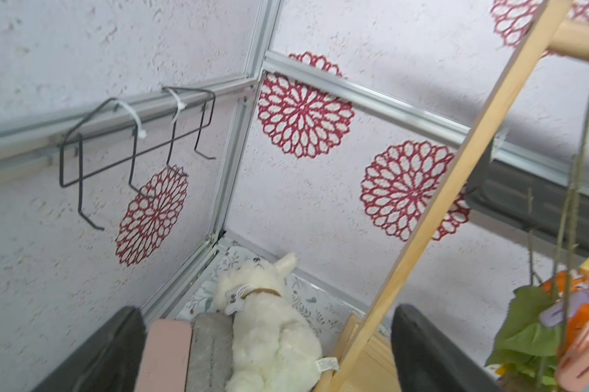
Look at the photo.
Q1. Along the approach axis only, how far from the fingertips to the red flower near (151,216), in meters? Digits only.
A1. 0.33

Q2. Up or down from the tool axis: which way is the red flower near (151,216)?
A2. down

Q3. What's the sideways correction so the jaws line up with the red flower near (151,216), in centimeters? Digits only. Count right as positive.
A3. -20

